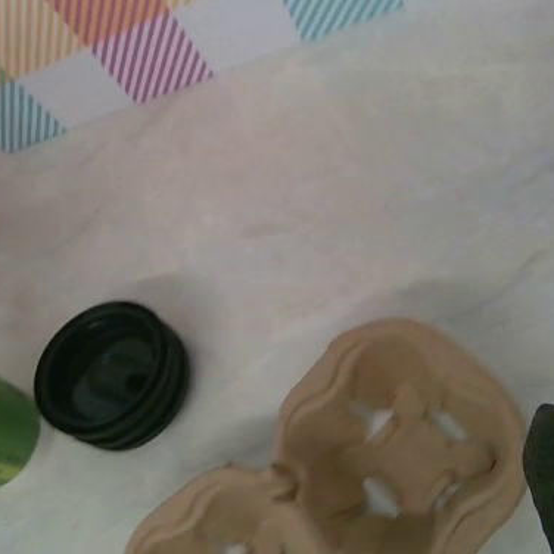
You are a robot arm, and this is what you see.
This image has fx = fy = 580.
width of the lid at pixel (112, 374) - 9 cm
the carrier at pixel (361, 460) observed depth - 30 cm
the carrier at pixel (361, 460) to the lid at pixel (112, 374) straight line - 17 cm
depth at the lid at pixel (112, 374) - 38 cm
